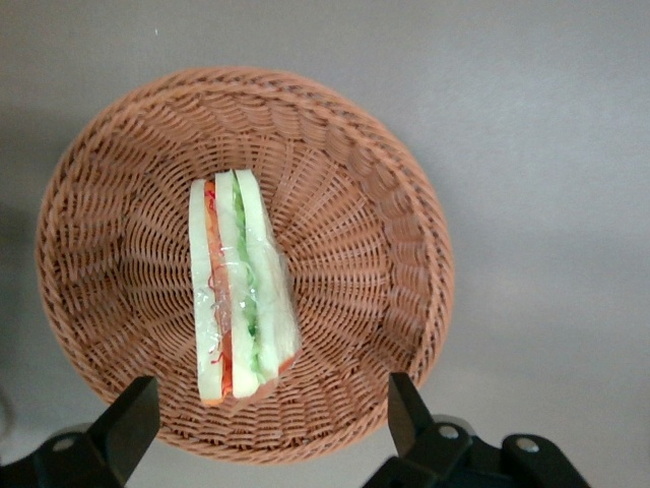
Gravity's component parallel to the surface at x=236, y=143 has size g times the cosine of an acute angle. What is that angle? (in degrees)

Approx. 82°

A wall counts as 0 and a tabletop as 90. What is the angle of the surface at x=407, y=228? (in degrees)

Approx. 24°

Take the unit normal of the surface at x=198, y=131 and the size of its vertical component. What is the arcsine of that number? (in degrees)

Approx. 34°

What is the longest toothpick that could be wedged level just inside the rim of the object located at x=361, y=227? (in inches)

Approx. 11 inches

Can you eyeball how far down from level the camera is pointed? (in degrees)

Approx. 75°

